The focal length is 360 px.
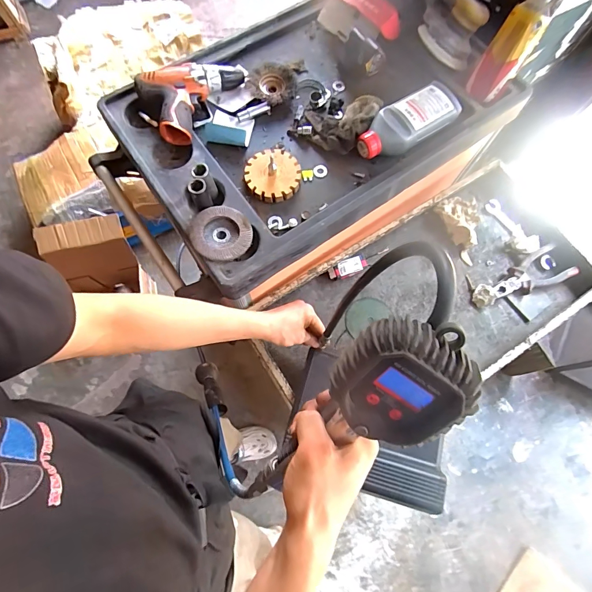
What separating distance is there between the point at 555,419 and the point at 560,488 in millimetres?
206

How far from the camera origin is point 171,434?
0.449m

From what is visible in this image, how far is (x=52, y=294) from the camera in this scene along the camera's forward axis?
30.5 cm

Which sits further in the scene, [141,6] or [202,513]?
[141,6]

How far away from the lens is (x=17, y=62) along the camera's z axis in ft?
5.670

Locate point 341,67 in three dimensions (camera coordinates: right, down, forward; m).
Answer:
(0.079, -0.399, 0.636)

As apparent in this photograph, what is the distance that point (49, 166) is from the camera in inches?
48.57

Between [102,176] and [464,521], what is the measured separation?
135.6 centimetres

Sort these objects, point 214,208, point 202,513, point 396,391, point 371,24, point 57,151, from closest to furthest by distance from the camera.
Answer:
point 396,391 → point 202,513 → point 214,208 → point 371,24 → point 57,151

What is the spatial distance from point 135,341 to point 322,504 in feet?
0.890

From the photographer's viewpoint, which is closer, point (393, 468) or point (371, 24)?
point (393, 468)

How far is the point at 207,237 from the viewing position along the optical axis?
0.548 meters

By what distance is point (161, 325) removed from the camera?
1.421ft

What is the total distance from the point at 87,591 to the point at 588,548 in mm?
1448

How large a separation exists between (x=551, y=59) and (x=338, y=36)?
15.46 inches

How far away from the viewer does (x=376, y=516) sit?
116.7 cm

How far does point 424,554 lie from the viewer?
1.124m

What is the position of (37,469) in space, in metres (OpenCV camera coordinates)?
(-0.159, 0.107, 0.224)

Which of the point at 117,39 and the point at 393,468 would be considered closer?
the point at 393,468

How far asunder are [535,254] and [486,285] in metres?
0.119

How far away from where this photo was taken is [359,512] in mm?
1166

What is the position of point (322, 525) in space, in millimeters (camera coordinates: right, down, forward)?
(20, 171, 272)

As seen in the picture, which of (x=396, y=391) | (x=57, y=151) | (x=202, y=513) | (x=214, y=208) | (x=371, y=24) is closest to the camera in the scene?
(x=396, y=391)
